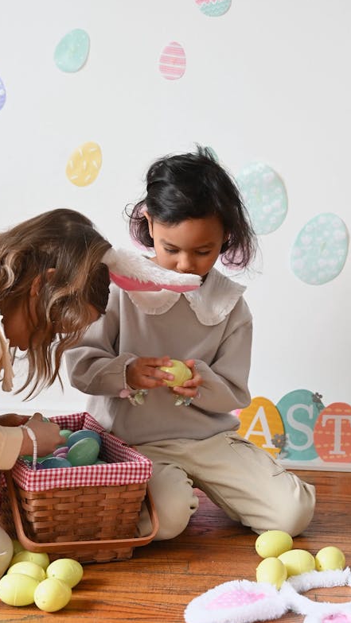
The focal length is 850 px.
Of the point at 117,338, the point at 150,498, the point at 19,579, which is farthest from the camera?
the point at 117,338

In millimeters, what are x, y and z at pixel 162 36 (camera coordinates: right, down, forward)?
(-33, -706, 2162)

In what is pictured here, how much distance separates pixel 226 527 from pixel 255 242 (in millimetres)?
700

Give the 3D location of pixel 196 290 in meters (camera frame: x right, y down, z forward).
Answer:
(0.05, -0.04, 1.81)

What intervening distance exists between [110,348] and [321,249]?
660 millimetres

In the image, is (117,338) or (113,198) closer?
(117,338)

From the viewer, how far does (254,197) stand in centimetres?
215

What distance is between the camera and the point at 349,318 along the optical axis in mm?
2165

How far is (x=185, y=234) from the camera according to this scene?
5.50ft

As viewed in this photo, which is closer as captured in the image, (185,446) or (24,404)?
(185,446)

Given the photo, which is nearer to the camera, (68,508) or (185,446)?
(68,508)

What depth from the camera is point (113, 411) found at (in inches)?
69.8

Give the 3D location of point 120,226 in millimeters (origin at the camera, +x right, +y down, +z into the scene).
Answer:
(-146, -226, 2258)

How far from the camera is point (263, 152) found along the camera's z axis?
2.15 metres

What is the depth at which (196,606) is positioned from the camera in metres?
1.31

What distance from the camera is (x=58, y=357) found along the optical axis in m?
1.48

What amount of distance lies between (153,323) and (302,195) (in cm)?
60

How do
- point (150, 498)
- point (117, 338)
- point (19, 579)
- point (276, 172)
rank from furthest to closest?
point (276, 172) → point (117, 338) → point (150, 498) → point (19, 579)

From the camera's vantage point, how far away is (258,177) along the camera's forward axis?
215cm

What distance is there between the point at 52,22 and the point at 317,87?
28.0 inches

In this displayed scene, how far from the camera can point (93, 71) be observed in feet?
7.25

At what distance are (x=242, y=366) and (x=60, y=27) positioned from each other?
1.04 meters

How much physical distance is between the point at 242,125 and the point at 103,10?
47 cm
